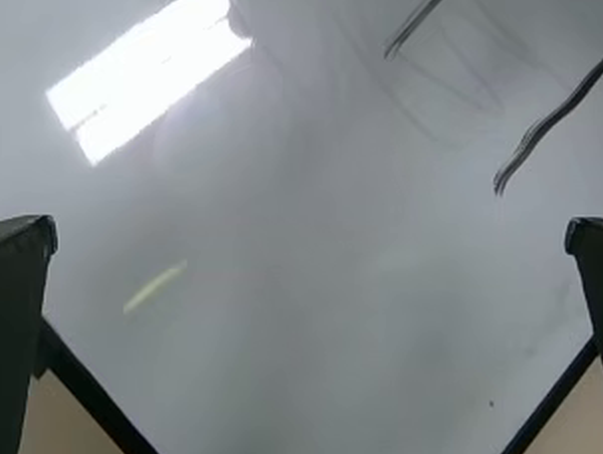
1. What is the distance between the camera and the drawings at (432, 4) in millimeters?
About 207 mm.
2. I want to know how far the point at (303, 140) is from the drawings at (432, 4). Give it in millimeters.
About 56 mm.
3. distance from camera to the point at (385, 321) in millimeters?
About 186 mm.
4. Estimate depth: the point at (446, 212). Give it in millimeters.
About 197 mm.
